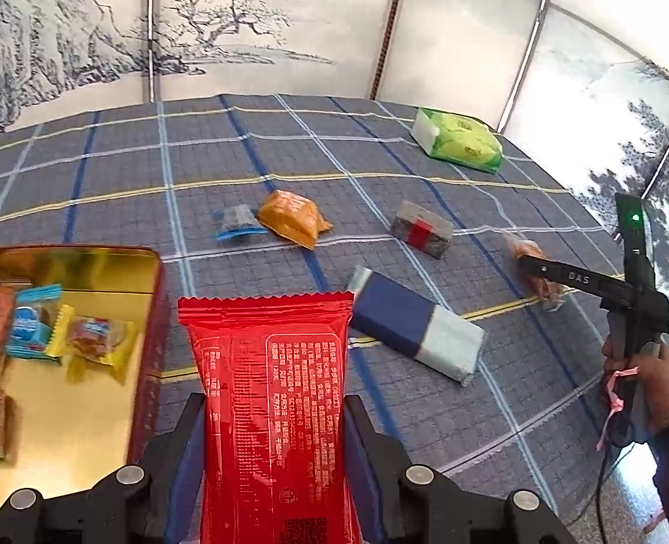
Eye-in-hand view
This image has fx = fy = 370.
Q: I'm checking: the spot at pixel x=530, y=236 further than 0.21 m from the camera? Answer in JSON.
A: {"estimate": true}
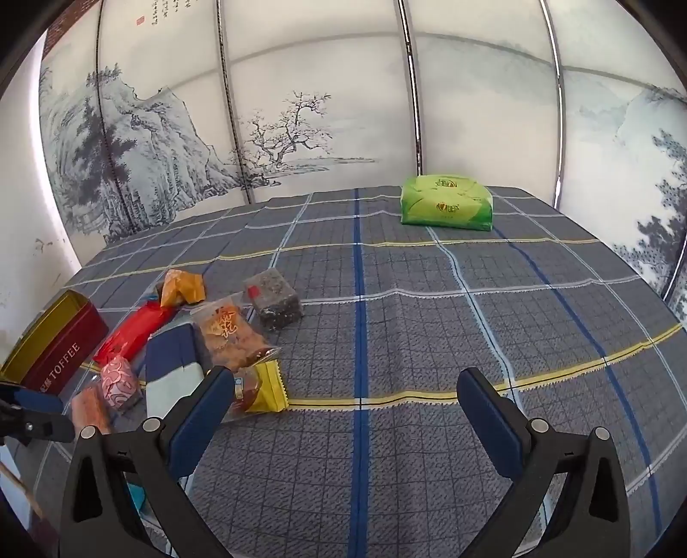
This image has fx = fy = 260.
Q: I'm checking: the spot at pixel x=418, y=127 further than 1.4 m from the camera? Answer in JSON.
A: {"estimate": false}
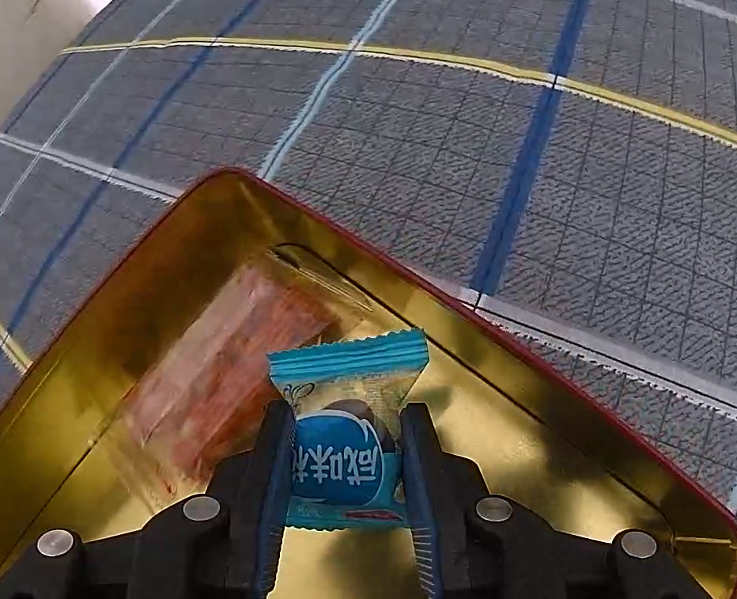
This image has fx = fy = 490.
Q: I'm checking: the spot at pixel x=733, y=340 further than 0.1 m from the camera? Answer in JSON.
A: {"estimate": true}
